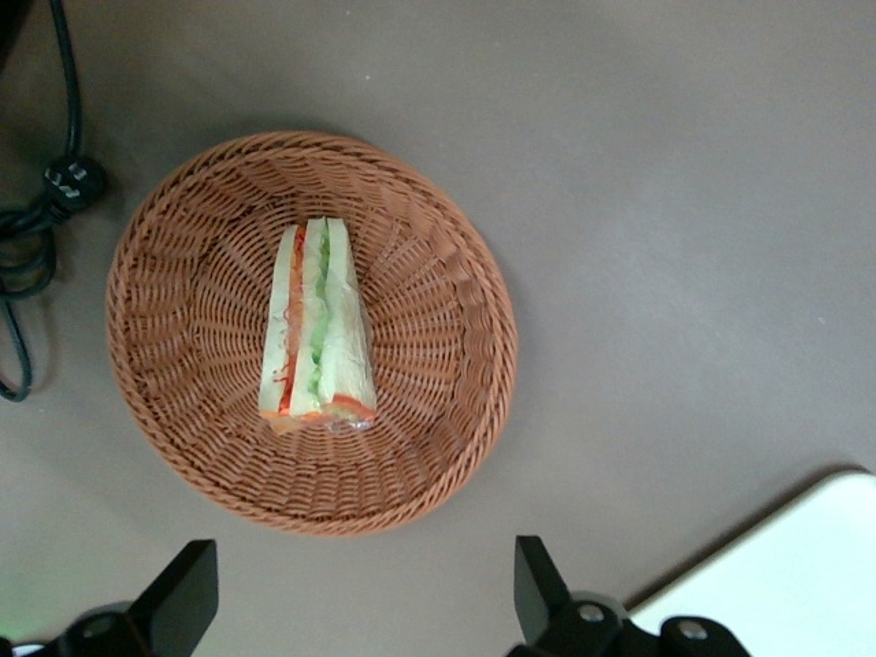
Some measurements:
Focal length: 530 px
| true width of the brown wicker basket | 11.4 in |
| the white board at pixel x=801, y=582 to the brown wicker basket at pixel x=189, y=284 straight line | 21.6 in |
